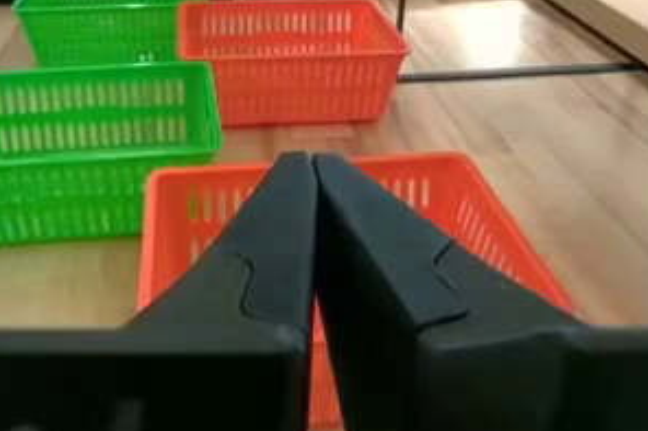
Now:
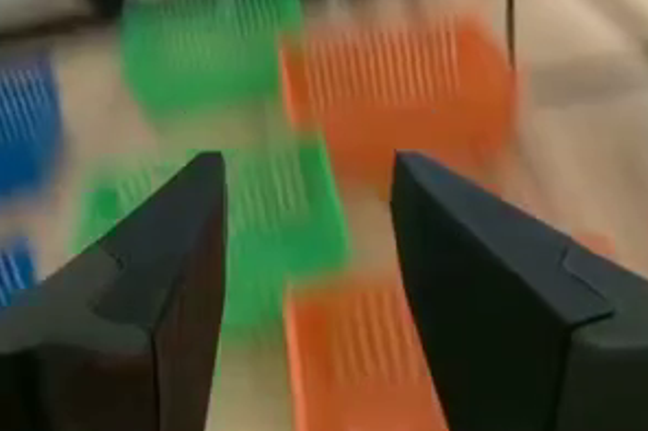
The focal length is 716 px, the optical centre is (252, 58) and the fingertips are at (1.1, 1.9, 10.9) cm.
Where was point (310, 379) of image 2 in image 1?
[163, 235]
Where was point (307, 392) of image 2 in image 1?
[158, 246]
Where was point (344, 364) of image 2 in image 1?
[198, 220]
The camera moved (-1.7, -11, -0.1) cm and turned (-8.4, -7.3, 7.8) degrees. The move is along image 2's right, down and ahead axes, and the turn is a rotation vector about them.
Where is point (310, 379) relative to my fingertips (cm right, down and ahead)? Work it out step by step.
Match in image 1: (163, 235)
Lens distortion: small
With the camera's turn undone = (163, 235) rotated by (8.4, 7.3, -7.8) degrees = (273, 130)
Disparity in y = 130 - 379 = -249 px
Pixels from centre = 130 - 58 = 72 px
Depth = (focal length * move down - pixels from centre * move ahead) / disparity = (716 * (-11) - 72 * (-0.1)) / (-249) = (-7876 - (-7.2)) / (-249) = -7868.8 / (-249) = 31.6 cm
Right of the camera = (x - centre x) * depth / focal length = (310 - 252) * 31.6 / 716 = 2.6 cm
Down from the camera = (y - centre y) * depth / focal length = (379 - 58) * 31.6 / 716 = 14.2 cm
From the fingertips = (right, down, depth) - fingertips = (2.6, 14.2, 31.6) - (1.1, 1.9, 10.9) = (1.5, 12.3, 20.7) cm
Between the fingers? no
